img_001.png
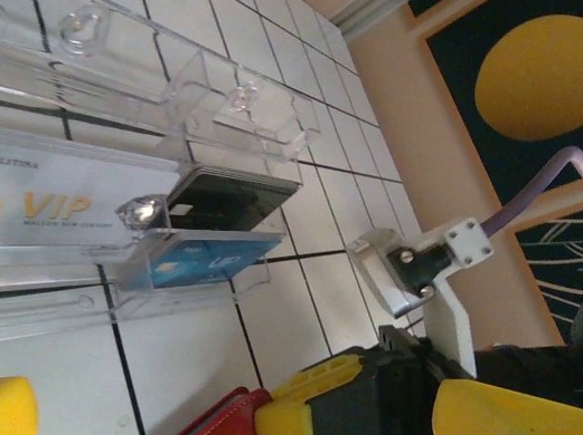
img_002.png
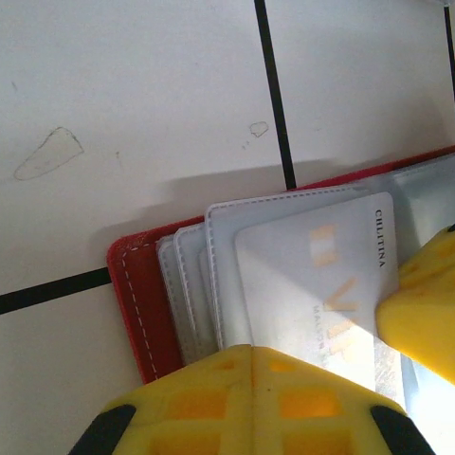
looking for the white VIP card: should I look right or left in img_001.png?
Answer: left
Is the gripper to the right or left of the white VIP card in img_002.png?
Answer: left
